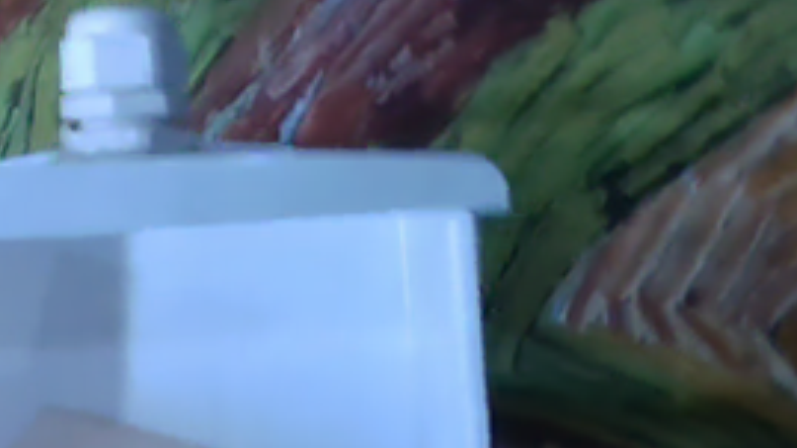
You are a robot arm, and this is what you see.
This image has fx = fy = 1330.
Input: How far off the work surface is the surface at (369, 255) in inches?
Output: 4.2 inches
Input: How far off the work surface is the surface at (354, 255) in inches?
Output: 4.2 inches
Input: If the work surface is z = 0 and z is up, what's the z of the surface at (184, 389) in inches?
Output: 4.0 inches
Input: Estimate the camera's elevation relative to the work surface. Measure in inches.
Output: 18.0 inches
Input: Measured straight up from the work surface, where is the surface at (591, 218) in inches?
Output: 0.0 inches
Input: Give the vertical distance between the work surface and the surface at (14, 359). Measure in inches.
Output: 4.0 inches
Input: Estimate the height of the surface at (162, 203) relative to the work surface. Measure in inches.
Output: 7.2 inches
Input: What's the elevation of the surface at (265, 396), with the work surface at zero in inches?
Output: 4.1 inches
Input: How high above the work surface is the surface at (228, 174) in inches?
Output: 7.2 inches
